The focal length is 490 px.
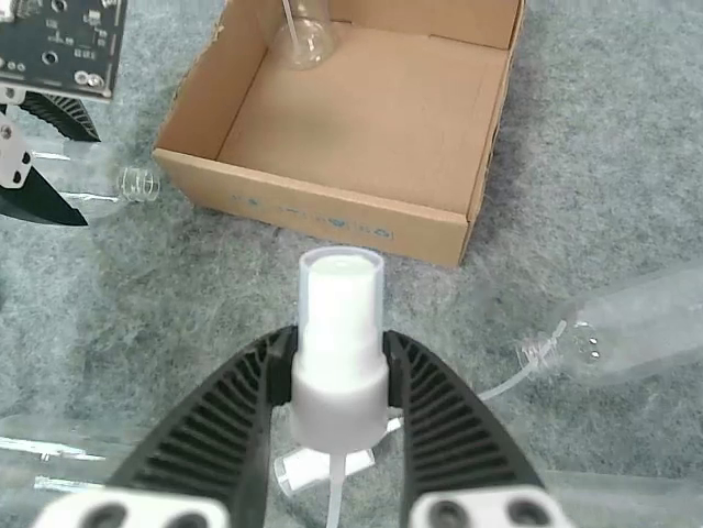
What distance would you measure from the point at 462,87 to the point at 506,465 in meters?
0.328

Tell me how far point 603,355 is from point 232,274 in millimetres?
205

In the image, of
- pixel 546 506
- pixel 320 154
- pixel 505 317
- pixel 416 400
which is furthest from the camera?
pixel 320 154

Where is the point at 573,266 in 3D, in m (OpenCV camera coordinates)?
(0.125, 0.001, 0.292)

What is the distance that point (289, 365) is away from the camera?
12.3 centimetres

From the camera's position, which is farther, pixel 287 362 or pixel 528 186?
pixel 528 186

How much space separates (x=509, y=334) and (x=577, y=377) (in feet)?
0.134

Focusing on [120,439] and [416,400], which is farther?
[120,439]

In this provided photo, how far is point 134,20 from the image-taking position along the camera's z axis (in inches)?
16.21

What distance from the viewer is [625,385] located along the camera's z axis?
0.811 ft

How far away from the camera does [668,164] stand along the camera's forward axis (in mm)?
320

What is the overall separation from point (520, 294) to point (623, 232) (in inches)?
3.04

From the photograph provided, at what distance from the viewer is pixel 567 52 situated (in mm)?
377

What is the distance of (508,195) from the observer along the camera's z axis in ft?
1.031

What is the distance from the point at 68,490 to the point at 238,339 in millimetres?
110

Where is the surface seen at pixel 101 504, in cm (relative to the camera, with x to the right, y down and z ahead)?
(-3.9, 3.6, 7.4)

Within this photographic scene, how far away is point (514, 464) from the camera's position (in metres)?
0.087

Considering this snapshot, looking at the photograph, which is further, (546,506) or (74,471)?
(74,471)

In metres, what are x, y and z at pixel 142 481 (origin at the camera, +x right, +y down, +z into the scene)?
(-0.036, 0.036, 0.082)

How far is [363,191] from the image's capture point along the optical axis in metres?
0.339

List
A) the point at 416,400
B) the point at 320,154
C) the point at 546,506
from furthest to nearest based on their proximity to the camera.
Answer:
1. the point at 320,154
2. the point at 416,400
3. the point at 546,506

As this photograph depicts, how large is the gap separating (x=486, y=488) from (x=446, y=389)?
2.8 cm

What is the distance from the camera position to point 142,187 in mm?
317
